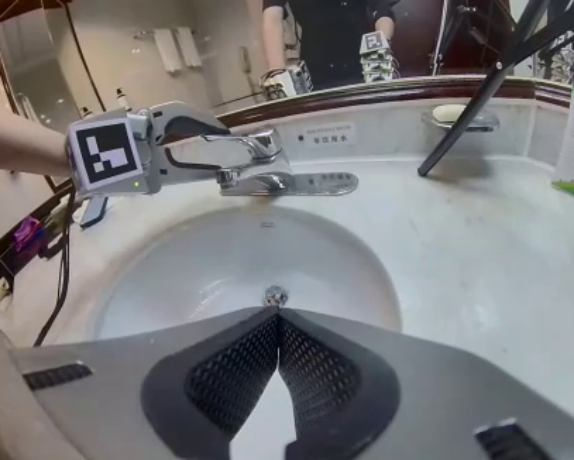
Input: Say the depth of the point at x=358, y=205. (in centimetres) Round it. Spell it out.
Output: twenty-eight centimetres
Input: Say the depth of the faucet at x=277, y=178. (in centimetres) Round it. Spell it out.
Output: thirty-four centimetres
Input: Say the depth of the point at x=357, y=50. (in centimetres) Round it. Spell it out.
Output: sixty-eight centimetres
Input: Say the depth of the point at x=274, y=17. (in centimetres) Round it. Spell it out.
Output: fifty-nine centimetres
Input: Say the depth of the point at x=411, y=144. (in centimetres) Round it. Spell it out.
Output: thirty-one centimetres
